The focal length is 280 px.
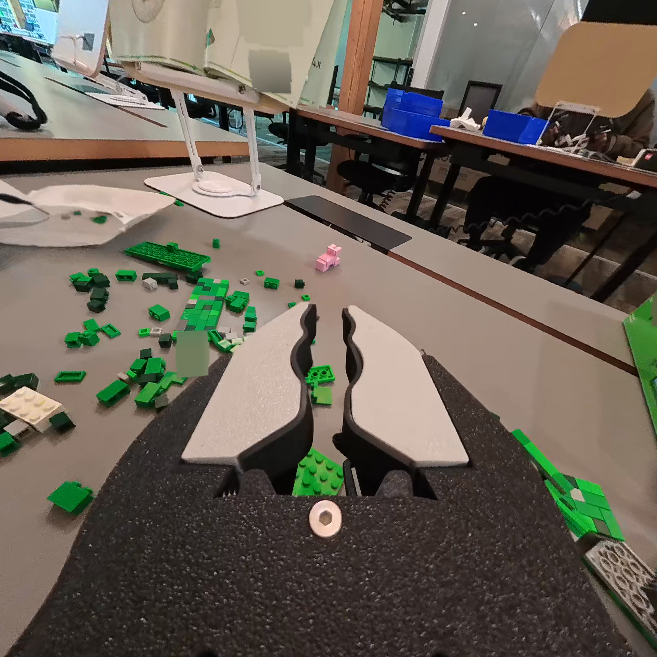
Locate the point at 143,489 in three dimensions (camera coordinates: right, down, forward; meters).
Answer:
(-0.038, 0.033, 0.057)

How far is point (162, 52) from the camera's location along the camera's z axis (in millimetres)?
398

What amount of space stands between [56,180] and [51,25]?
6.418 m

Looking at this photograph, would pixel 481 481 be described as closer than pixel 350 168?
Yes

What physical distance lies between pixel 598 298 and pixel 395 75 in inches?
145.39

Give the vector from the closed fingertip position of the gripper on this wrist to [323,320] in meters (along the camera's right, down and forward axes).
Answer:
(-0.005, 0.001, 0.155)

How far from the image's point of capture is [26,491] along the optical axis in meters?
0.149

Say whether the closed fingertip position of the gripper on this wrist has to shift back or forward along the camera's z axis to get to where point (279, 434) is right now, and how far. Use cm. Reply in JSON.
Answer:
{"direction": "back", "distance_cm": 7.6}

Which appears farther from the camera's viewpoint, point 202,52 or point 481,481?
point 202,52

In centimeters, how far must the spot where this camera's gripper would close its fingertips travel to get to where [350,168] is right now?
241.3

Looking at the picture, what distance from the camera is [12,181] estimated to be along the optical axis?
1.422ft

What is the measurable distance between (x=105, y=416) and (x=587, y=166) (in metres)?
1.653

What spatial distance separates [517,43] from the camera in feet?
8.931

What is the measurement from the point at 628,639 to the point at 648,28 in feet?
5.326

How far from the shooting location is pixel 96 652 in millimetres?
36

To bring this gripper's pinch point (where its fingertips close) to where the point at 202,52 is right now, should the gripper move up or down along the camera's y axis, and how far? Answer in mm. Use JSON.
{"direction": "up", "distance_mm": 384}

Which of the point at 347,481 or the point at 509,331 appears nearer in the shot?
the point at 347,481

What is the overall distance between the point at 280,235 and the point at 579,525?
1.444ft

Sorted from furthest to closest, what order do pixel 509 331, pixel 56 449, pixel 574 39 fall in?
pixel 574 39 > pixel 509 331 > pixel 56 449

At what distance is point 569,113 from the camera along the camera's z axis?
1.122 m

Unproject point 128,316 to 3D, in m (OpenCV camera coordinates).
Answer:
(-0.187, -0.011, 0.258)

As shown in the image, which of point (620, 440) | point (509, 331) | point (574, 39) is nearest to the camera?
point (620, 440)

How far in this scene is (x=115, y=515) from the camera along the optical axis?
0.053 m

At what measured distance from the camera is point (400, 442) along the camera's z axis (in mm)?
67

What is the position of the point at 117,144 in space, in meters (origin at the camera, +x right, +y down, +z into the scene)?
(-0.410, -0.357, 0.535)

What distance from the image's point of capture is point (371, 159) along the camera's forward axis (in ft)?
7.945

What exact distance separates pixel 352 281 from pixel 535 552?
338mm
